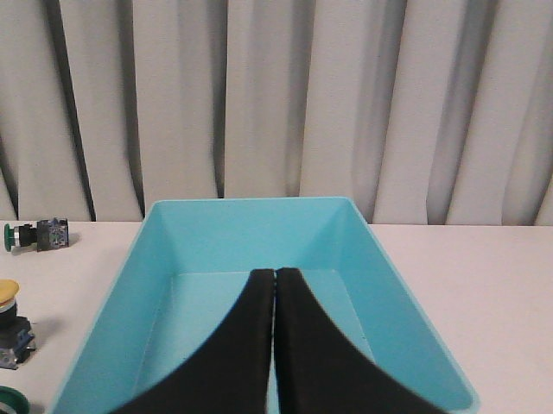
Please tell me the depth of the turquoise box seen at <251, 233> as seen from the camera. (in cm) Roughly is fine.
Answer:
53 cm
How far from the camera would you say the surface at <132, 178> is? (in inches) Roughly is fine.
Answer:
26 in
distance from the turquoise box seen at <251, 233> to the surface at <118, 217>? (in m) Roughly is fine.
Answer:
0.26 m
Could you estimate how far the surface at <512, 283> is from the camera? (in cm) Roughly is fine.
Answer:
54 cm
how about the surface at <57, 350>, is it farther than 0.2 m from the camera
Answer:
yep
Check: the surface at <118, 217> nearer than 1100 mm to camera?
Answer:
yep
